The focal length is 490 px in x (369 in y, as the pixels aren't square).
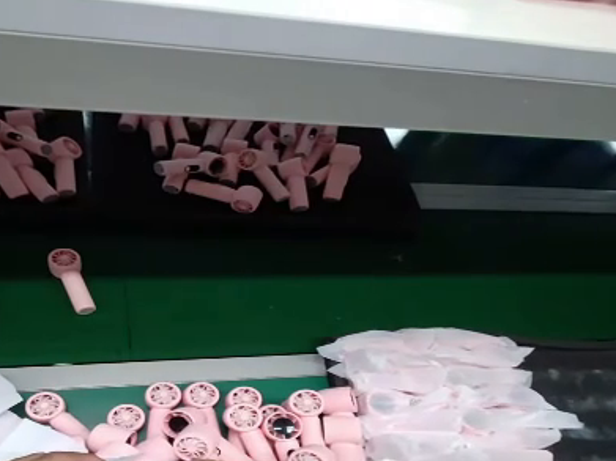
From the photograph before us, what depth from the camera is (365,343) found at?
675 millimetres

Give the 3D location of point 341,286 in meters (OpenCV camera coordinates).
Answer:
(0.049, 0.113, 0.777)

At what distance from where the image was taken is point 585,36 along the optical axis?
0.993 ft

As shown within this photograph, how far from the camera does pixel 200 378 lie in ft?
1.875

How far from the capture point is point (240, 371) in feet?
1.995

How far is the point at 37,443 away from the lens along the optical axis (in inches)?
15.61

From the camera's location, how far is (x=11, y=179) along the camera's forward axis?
2.274ft

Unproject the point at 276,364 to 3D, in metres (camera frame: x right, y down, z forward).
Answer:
(-0.039, 0.239, 0.647)

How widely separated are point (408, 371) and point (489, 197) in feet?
1.905

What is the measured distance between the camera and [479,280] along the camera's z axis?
2.885 ft

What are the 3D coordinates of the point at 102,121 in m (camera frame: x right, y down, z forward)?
(-0.346, -0.237, 0.869)

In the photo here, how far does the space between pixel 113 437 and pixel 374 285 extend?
496 mm

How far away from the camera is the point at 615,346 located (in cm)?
89.3

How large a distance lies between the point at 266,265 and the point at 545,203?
0.633 m

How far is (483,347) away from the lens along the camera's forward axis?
0.728 metres
